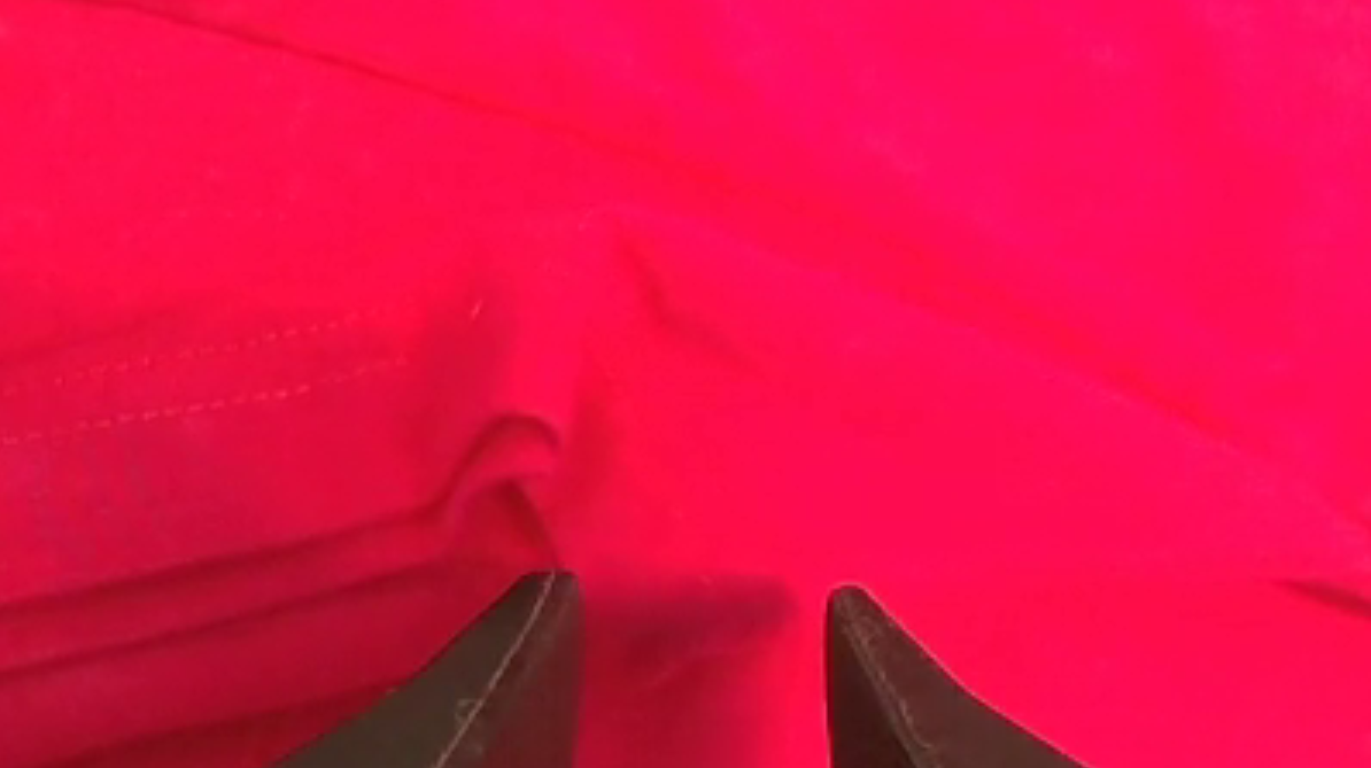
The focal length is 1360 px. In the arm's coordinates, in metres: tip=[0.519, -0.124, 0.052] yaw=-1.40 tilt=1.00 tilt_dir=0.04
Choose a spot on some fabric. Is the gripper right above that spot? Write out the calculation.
Fabric: pixel (311, 125)
Where the gripper would land: (667, 611)
Offset right in the picture ≈ -0.044 m
Offset up in the picture ≈ 0.058 m
Picture right, in the arm's axes = (cos(yaw), sin(yaw)) = (cos(-1.40), sin(-1.40)) = (0.170, -0.985)
Picture up, in the arm's axes = (-sin(yaw), cos(yaw)) = (0.985, 0.170)
Move = offset right × picture right + offset up × picture up = -0.044 × (0.170, -0.985) + 0.058 × (0.985, 0.170) = (0.050, 0.053) m
Target = tip + move = (0.519, -0.124) + (0.050, 0.053) = (0.569, -0.071) m
Length of the move = √(0.050² + 0.053²) = 0.073 m
Lined up (within 0.02 m)? 0.073 ≥ 0.02, so no
